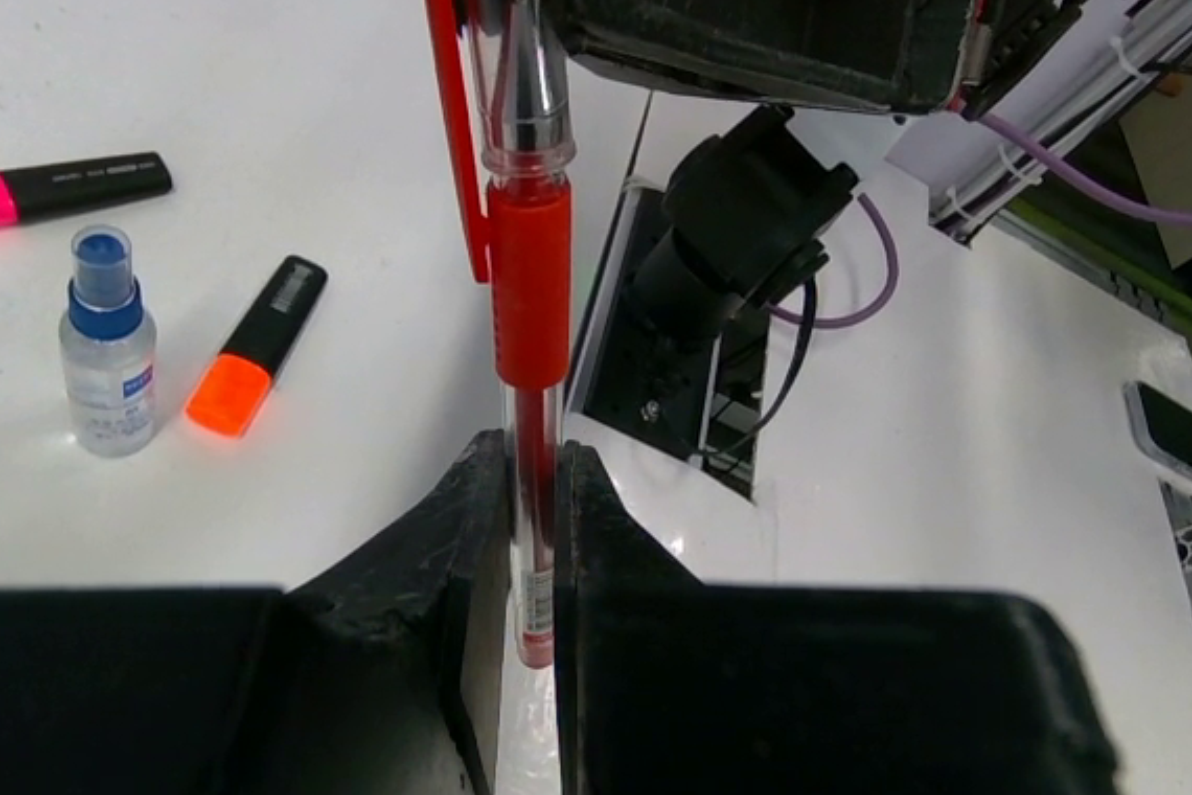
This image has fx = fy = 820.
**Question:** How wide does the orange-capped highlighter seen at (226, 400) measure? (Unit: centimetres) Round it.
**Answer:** ~3cm

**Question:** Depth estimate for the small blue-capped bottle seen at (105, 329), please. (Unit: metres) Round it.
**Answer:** ~0.28m

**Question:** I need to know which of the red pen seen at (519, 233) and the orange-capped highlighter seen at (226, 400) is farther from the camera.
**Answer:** the orange-capped highlighter

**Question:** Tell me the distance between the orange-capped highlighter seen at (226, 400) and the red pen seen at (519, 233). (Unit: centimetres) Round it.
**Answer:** ~31cm

